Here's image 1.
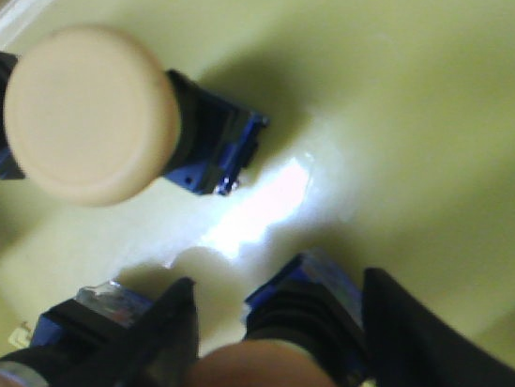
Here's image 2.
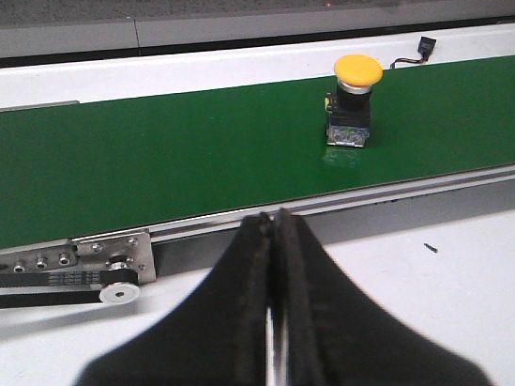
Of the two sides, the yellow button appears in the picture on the right.
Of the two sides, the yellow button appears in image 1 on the left.
